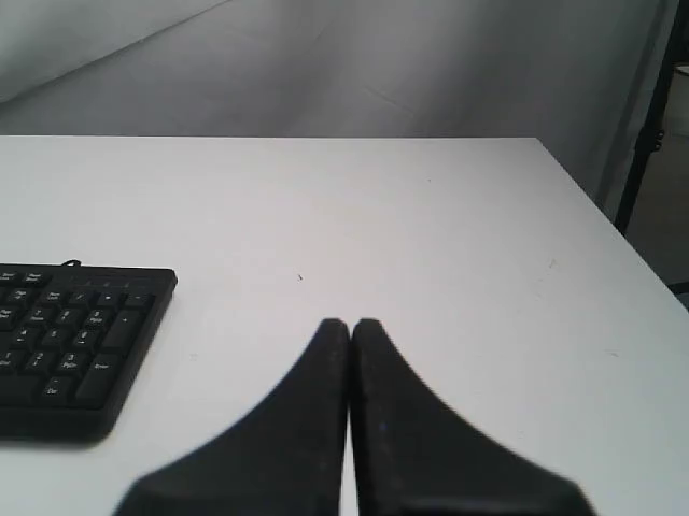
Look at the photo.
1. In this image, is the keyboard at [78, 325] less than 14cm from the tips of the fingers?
no
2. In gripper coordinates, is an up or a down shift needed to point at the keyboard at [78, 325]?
down
